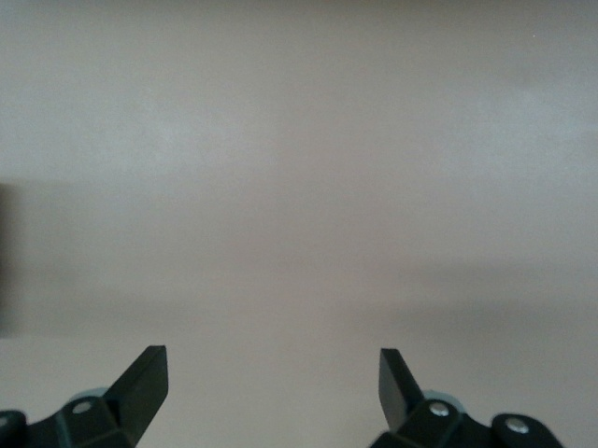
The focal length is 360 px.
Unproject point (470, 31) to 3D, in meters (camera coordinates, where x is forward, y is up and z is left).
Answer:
(0.511, 0.278, -0.241)

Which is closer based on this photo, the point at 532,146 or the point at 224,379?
the point at 532,146

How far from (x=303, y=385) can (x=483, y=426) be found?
513mm

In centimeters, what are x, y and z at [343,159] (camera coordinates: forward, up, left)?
(53.7, 9.8, -6.2)

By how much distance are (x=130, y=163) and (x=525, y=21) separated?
612mm

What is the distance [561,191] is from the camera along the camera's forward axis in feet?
1.74

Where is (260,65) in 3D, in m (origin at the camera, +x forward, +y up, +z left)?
(0.528, 0.234, 0.060)

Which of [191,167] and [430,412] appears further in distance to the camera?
[191,167]

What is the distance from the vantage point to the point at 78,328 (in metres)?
0.58

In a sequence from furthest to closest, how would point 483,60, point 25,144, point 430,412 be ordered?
point 25,144 → point 483,60 → point 430,412

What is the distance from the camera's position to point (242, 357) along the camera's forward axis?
1.886 ft

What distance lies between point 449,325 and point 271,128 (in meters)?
0.41

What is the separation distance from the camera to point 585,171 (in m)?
0.52

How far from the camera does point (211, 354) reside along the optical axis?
57.6cm

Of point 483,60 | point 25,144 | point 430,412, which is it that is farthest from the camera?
point 25,144

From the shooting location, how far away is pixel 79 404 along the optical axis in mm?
107

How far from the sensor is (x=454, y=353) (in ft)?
1.84

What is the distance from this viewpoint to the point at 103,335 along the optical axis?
58.1 cm

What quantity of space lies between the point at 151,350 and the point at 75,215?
520 mm

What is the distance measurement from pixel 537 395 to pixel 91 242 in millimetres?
742

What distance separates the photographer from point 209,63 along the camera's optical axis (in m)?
0.53

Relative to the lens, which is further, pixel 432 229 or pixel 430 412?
pixel 432 229

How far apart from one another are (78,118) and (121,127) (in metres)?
0.07
